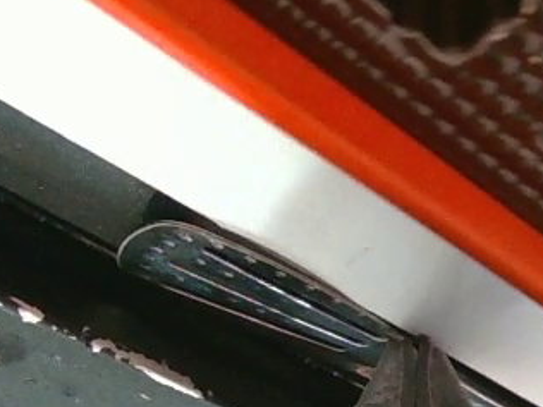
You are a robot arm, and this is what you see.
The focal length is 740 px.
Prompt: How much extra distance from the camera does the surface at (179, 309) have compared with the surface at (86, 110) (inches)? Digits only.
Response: 1.5

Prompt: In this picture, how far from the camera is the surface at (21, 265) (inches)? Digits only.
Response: 6.1

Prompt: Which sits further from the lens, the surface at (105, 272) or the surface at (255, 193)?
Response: surface at (105, 272)

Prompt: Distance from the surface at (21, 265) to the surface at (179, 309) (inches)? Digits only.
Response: 1.2

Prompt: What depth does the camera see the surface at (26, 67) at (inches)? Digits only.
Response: 4.8

